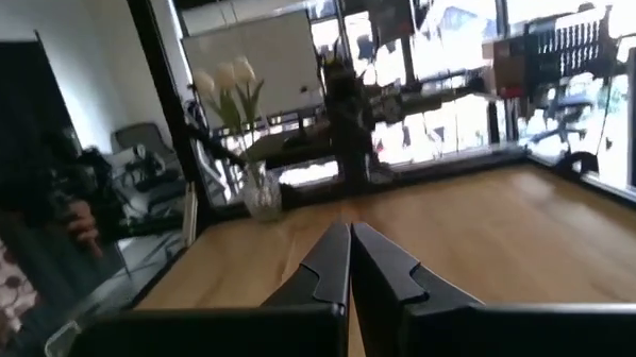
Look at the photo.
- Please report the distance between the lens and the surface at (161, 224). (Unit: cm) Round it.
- 86 cm
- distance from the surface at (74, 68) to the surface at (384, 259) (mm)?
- 3616 mm
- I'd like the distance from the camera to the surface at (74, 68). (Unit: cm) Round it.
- 290 cm
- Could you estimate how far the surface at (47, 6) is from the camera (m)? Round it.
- 2.72 m
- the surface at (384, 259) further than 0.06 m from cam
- Yes
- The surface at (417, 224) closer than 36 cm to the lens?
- No
